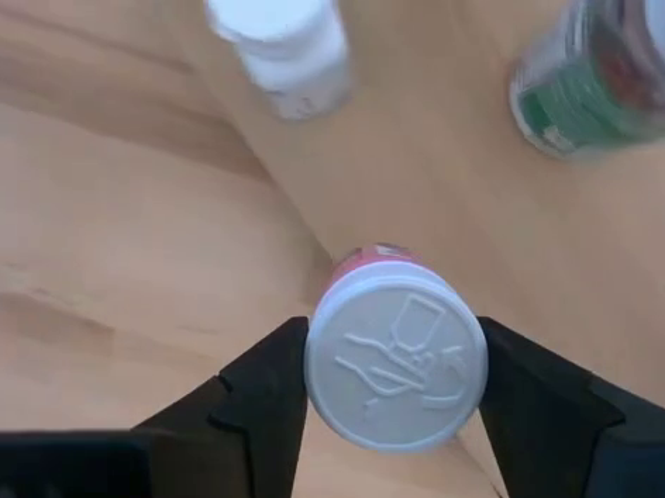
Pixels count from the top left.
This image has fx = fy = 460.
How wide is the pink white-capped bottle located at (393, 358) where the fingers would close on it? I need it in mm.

~39 millimeters.

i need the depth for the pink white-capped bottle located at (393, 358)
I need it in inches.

~3.6 inches.

